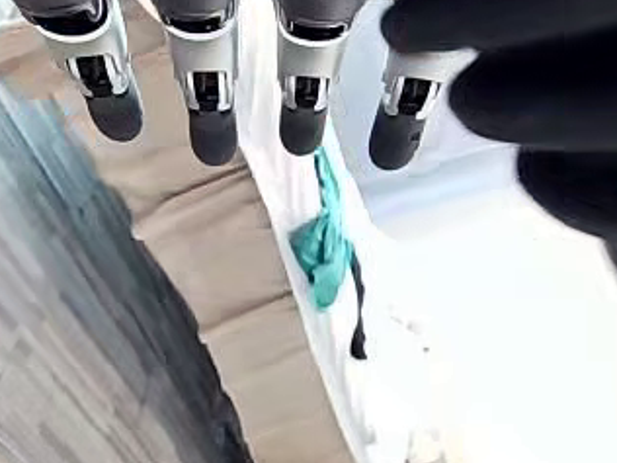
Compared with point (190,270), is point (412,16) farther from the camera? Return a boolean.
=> false
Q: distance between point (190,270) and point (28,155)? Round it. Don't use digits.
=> forty-seven centimetres
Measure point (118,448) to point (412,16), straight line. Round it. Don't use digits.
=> one hundred fifty-eight centimetres
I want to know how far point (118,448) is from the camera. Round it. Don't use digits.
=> one hundred forty-eight centimetres
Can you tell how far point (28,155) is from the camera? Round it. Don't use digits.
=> one hundred forty-three centimetres
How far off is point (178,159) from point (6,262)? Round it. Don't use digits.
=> forty-one centimetres
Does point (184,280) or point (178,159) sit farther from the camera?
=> point (184,280)
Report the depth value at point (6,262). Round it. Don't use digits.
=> one hundred twenty-five centimetres
